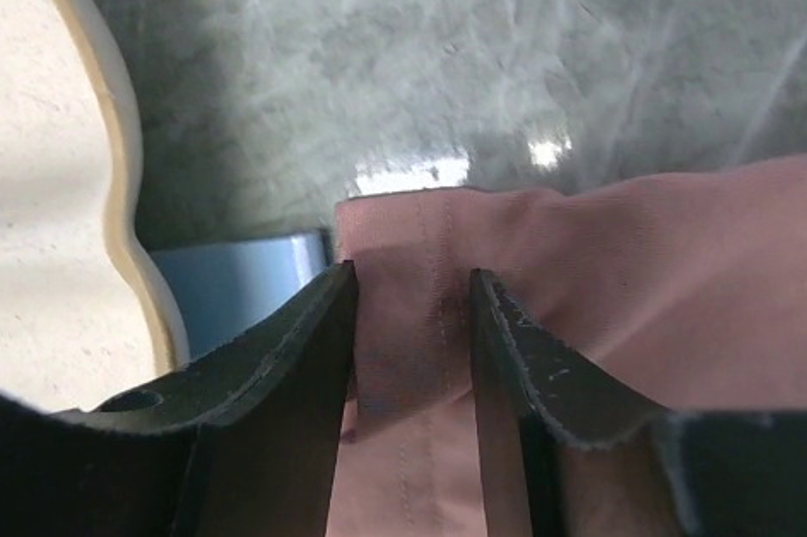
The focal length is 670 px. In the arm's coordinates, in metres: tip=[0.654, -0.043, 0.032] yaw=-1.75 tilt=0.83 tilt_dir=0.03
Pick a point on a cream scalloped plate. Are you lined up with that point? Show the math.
Cream scalloped plate: at (31, 296)
Spot straight below the gripper: (412, 280)
Error right in the picture: about -0.089 m
Error up in the picture: about -0.006 m
Picture right, in the arm's axes = (cos(yaw), sin(yaw)) = (cos(-1.75), sin(-1.75)) = (-0.178, -0.984)
Picture up, in the arm's axes = (-sin(yaw), cos(yaw)) = (0.984, -0.178)
Move = error right * picture right + error up * picture up = -0.089 * (-0.178, -0.984) + (-0.006) * (0.984, -0.178) = (0.010, 0.089) m
Target = tip + move = (0.654, -0.043) + (0.010, 0.089) = (0.664, 0.046) m
Distance to move = sqrt(0.010^2 + 0.089^2) = 0.090 m
Lined up (within 0.02 m)? 0.090 >= 0.02, so no
